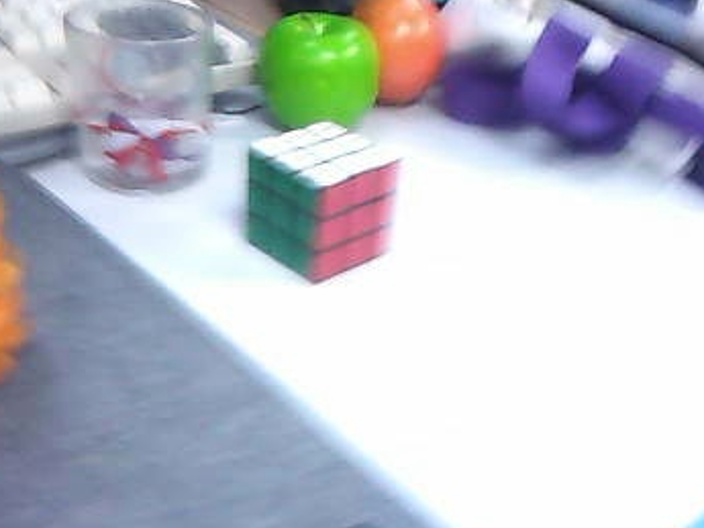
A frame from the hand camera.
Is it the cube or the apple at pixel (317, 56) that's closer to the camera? The cube
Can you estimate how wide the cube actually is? About 7.4cm
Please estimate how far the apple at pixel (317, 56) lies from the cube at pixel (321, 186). About 17.2cm
